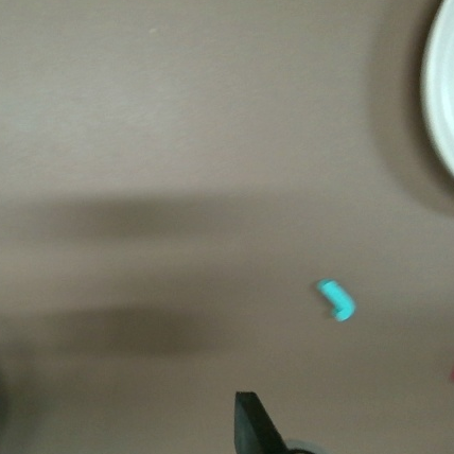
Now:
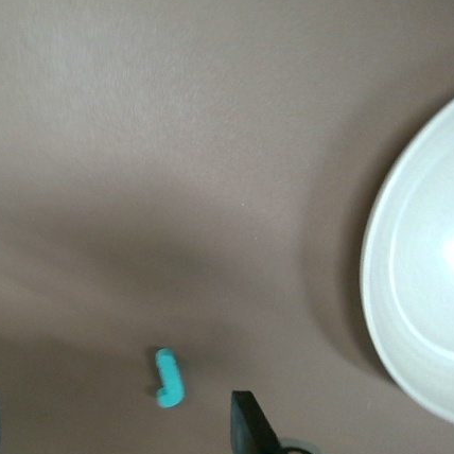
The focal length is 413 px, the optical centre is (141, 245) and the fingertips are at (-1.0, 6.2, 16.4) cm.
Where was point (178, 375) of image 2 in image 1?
[343, 292]
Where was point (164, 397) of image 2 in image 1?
[340, 313]
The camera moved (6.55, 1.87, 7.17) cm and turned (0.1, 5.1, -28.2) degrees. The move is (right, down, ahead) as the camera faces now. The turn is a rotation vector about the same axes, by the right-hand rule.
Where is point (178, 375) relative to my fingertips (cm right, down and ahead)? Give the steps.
Match in image 1: (343, 292)
Lens distortion: small
Corrected for the turn = (343, 292) rotated by (-0.1, -5.1, 28.2) degrees = (257, 369)
Disparity in x = 257 - 178 = 79 px
Pixels from centre = 257 - 141 = 116 px
Depth = (focal length * move right - pixels from centre * move ahead) / disparity = (413 * 6.55 - 116 * 7.17) / 79 = (2705.15 - 831.72) / 79 = 1873.43 / 79 = 23.7 cm
Right of the camera = (x - centre x) * depth / focal length = (178 - 141) * 23.7 / 413 = 2.1 cm
Down from the camera = (y - centre y) * depth / focal length = (375 - 245) * 23.7 / 413 = 7.5 cm
Offset = (right, down, depth) - fingertips = (2.1, 7.5, 23.7) - (-1.0, 6.2, 16.4) = (3.1, 1.3, 7.3) cm
Between the fingers? no
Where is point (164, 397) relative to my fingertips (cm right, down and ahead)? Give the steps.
Match in image 1: (340, 313)
Lens distortion: small
Corrected for the turn = (340, 313) rotated by (-0.1, -5.1, 28.2) degrees = (245, 386)
Disparity in x = 245 - 164 = 81 px
Pixels from centre = 245 - 141 = 104 px
Depth = (focal length * move right - pixels from centre * move ahead) / disparity = (413 * 6.55 - 104 * 7.17) / 81 = (2705.15 - 745.68) / 81 = 1959.47 / 81 = 24.2 cm
Right of the camera = (x - centre x) * depth / focal length = (164 - 141) * 24.2 / 413 = 1.3 cm
Down from the camera = (y - centre y) * depth / focal length = (397 - 245) * 24.2 / 413 = 8.9 cm
Offset = (right, down, depth) - fingertips = (1.3, 8.9, 24.2) - (-1.0, 6.2, 16.4) = (2.3, 2.7, 7.8) cm
Between the fingers? no
